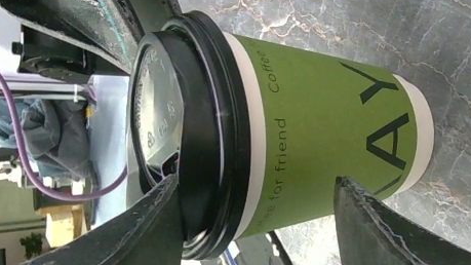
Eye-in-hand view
In the pointing direction, the distance still to close between the jaws and the black-lidded green paper cup near (x=274, y=117) is 0.013 m.
Laterally, the black-lidded green paper cup near (x=274, y=117) lies away from the gripper tips by 0.004 m to the right.
